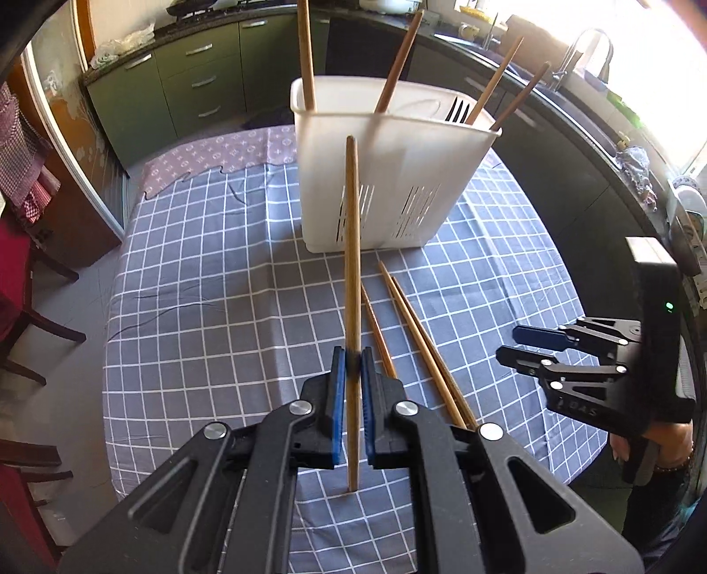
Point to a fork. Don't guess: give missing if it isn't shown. (x=457, y=110)
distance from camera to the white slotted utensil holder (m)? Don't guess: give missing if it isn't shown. 0.190 m
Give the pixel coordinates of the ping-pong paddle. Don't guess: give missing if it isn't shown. missing
